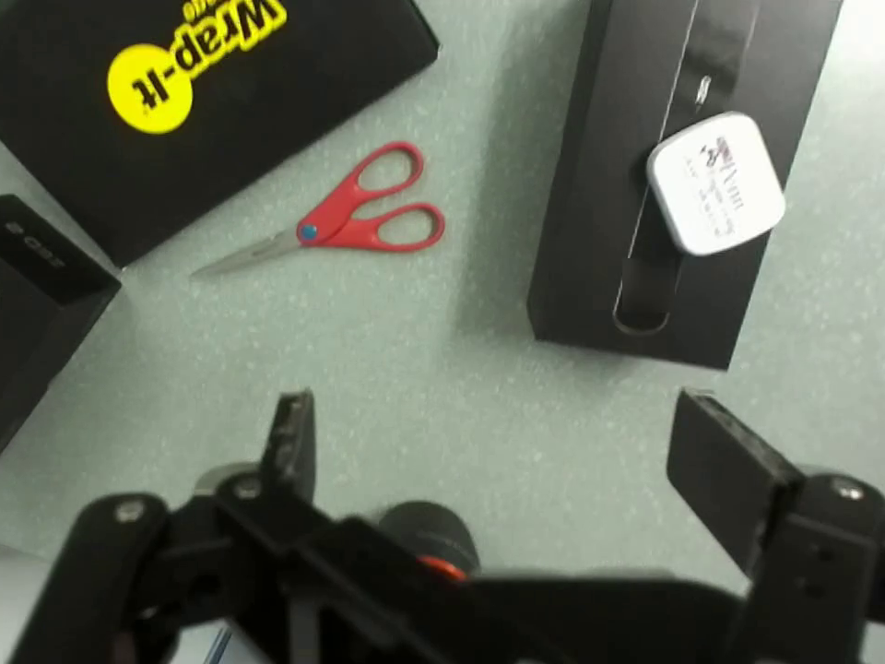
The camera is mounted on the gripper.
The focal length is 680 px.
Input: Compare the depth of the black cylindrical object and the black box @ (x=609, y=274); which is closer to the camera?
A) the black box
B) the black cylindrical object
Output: A
